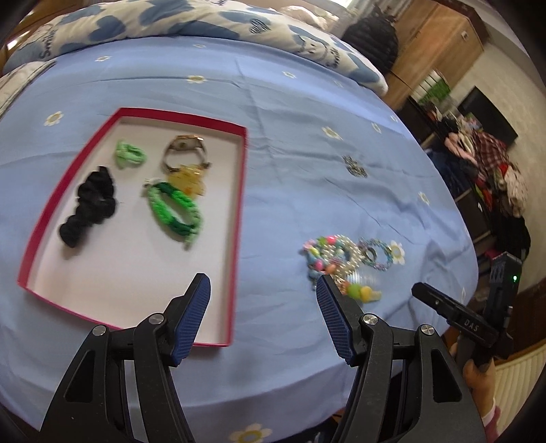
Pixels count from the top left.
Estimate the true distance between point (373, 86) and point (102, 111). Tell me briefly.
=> Best guess: 1281 millimeters.
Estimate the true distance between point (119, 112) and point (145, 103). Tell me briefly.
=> Best guess: 65 millimeters.
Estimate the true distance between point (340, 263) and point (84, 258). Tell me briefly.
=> Best guess: 273 millimeters.
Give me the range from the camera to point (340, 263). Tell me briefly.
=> Roughly 228 millimeters.
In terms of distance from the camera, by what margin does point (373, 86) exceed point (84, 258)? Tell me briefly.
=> It's 753 millimeters deeper.
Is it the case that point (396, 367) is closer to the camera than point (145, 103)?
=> Yep
